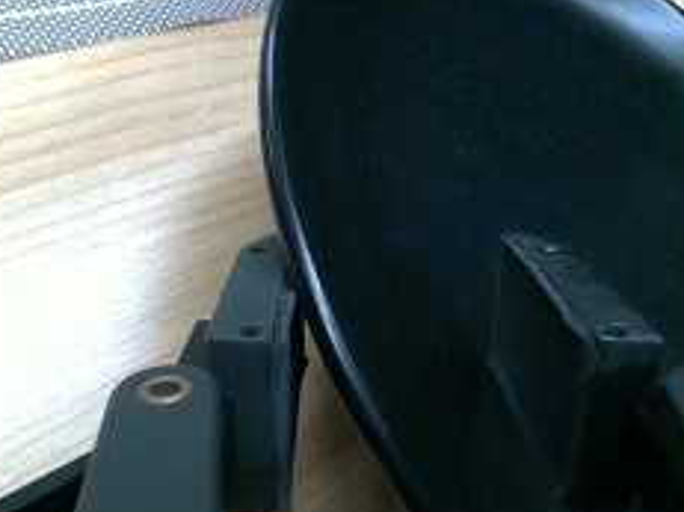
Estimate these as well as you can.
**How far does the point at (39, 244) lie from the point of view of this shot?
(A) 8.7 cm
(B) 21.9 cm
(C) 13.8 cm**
C

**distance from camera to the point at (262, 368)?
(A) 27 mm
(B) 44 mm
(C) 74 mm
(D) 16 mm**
C

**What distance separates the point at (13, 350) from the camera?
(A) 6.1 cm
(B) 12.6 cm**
B

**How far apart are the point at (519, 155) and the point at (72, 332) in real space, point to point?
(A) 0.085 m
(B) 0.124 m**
B

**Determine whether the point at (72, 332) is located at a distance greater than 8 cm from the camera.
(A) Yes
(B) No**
A

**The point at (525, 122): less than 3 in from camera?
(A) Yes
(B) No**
B

